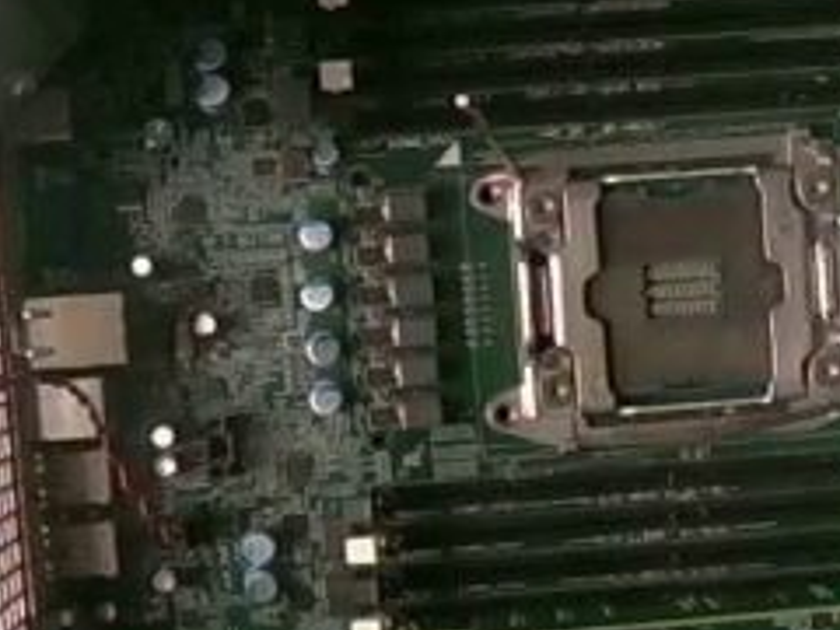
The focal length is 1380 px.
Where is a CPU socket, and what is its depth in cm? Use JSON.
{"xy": [684, 292], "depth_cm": 34.8}
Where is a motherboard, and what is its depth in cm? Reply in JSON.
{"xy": [659, 355], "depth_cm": 34.9}
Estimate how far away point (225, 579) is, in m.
0.351
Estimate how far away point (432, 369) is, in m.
0.346
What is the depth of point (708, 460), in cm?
35.1
